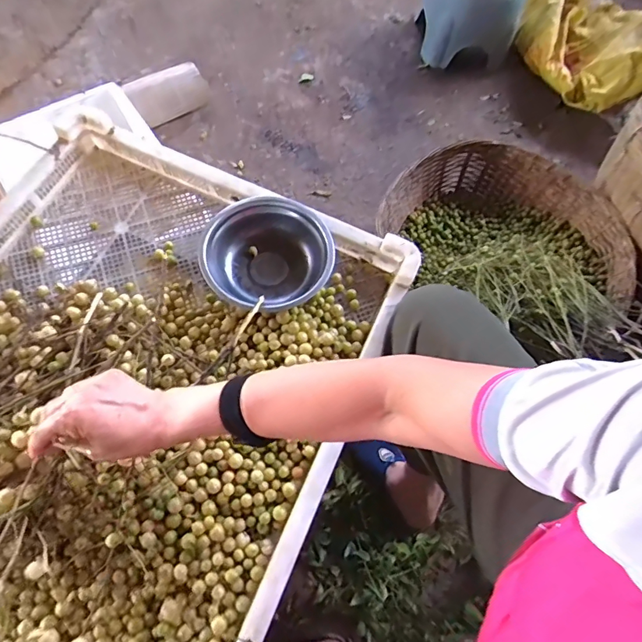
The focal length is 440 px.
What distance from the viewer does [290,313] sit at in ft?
1.941

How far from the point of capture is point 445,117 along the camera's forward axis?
1003 mm

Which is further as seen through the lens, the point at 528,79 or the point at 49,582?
the point at 528,79

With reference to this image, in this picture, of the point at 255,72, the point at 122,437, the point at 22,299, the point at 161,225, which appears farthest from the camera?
the point at 255,72

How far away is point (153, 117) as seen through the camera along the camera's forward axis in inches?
38.57

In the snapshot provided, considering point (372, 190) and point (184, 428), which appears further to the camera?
point (372, 190)

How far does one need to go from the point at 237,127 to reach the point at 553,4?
673mm

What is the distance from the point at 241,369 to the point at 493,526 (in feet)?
1.135

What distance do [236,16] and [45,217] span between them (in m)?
0.779

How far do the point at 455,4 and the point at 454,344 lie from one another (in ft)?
2.521

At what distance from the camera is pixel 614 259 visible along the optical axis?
28.96 inches

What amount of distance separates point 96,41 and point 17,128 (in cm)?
43.4

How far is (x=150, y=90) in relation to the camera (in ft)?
3.146

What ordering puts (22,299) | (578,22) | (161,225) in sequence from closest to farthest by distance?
1. (22,299)
2. (161,225)
3. (578,22)

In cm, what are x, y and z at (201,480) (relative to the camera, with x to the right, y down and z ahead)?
(-13.9, 18.7, 51.2)

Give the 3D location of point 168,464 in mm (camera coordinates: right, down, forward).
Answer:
(-180, 169, 518)

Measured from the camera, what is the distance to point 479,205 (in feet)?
2.839

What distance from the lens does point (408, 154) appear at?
989 mm

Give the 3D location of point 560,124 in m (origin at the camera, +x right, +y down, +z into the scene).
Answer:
(0.462, -0.378, 0.846)

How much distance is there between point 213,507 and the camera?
0.503m

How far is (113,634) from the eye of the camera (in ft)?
1.480

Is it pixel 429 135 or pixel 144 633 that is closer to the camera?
pixel 144 633

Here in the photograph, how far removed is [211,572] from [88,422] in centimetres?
23.0
